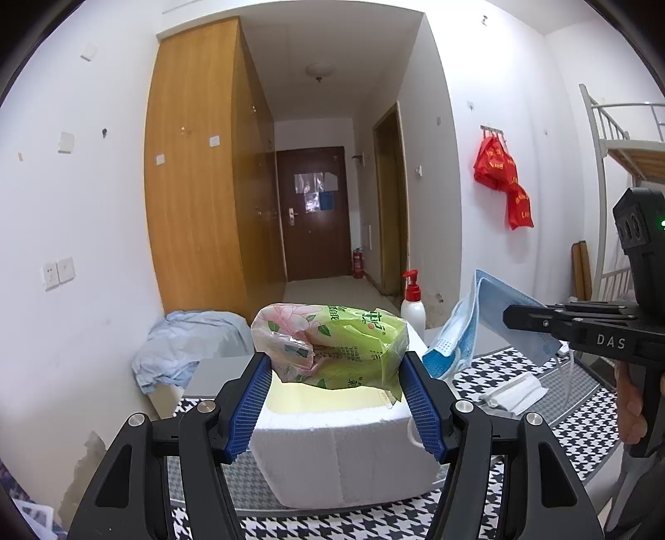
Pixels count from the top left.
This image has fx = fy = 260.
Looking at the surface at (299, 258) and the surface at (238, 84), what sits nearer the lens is the surface at (238, 84).
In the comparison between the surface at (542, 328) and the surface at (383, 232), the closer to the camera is the surface at (542, 328).
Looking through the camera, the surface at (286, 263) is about 3.93 m away.
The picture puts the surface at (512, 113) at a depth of 1.13 m.
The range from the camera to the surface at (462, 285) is 1.44 m.
